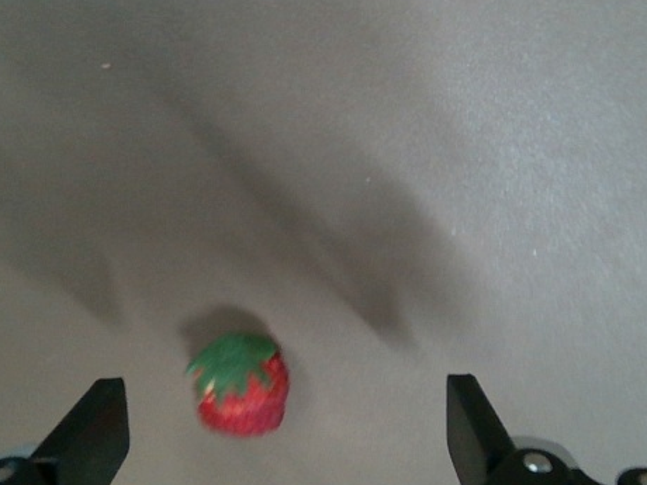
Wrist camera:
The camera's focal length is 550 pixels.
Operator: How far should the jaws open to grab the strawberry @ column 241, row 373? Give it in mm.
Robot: I'd estimate 29 millimetres.
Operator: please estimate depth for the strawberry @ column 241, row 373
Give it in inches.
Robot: Around 6.6 inches.
